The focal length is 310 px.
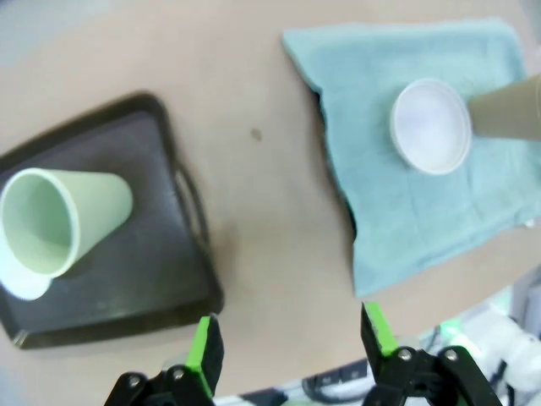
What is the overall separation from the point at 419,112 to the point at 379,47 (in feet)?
0.310

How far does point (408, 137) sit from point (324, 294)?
239mm

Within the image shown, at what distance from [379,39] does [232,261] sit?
0.337 meters

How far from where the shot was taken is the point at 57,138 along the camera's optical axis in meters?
0.303

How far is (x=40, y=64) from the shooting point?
0.933ft

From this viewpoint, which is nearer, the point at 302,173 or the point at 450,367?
the point at 450,367

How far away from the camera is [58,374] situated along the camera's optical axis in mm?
352

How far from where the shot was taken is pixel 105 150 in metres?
0.320

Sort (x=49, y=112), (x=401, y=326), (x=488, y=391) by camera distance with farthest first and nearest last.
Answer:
(x=401, y=326) → (x=49, y=112) → (x=488, y=391)

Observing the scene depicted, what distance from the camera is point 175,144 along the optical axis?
34.1cm

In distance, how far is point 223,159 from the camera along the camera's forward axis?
1.171 ft

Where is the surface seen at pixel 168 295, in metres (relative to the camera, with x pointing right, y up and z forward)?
(-0.121, -0.109, 0.365)

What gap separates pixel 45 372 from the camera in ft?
1.138

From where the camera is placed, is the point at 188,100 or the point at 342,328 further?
the point at 342,328

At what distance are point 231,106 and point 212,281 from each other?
215 millimetres

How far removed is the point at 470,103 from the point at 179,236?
0.419 meters

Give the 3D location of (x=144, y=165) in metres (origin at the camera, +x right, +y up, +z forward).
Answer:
(-0.139, 0.052, 0.336)

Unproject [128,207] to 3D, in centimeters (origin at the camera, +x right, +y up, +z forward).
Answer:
(-15.3, 0.2, 32.2)

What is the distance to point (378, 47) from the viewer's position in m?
0.325

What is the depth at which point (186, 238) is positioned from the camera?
1.185 ft

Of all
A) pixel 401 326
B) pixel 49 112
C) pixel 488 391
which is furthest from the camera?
pixel 401 326

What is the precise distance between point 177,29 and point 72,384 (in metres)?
0.535
